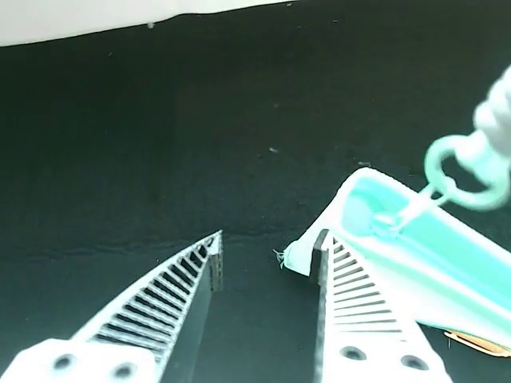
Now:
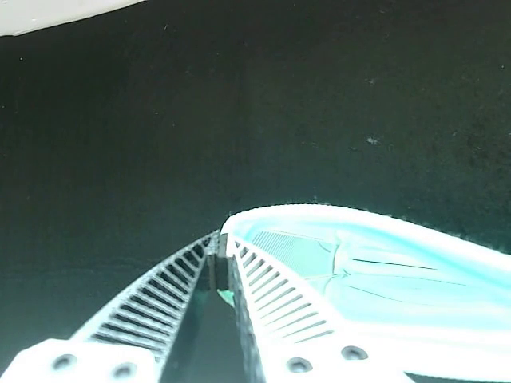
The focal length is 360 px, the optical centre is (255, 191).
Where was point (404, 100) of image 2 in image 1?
[299, 121]
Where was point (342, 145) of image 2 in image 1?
[249, 153]
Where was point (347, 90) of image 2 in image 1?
[256, 112]
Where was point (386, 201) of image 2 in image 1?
[282, 198]
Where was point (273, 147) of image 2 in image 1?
[192, 153]
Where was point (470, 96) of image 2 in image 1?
[349, 120]
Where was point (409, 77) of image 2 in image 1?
[304, 105]
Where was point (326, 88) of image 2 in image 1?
[240, 110]
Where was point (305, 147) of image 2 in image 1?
[219, 154]
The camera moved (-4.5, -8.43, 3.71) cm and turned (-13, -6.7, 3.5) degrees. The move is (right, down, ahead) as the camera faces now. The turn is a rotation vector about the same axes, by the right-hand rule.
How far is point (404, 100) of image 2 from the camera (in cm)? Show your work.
Same point in image 1: (299, 121)
Lens distortion: small
With the camera's turn undone = (299, 121) rotated by (13, 6.7, -3.5) degrees = (340, 24)
Disparity in y = 24 - 100 = -76 px
Pixels from centre = 24 - 191 = -167 px
Depth = (focal length · move down - pixels from centre · move ahead) / disparity = (360 · (-8.43) - (-167) · 3.71) / (-76) = (-3034.8 - (-619.57)) / (-76) = -2415.23 / (-76) = 31.8 cm
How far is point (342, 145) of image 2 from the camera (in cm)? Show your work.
Same point in image 1: (249, 153)
Lens distortion: small
With the camera's turn undone = (249, 153) rotated by (13, 6.7, -3.5) degrees = (287, 66)
Disparity in y = 66 - 145 = -79 px
Pixels from centre = 66 - 191 = -125 px
Depth = (focal length · move down - pixels from centre · move ahead) / disparity = (360 · (-8.43) - (-125) · 3.71) / (-79) = (-3034.8 - (-463.75)) / (-79) = -2571.05 / (-79) = 32.5 cm
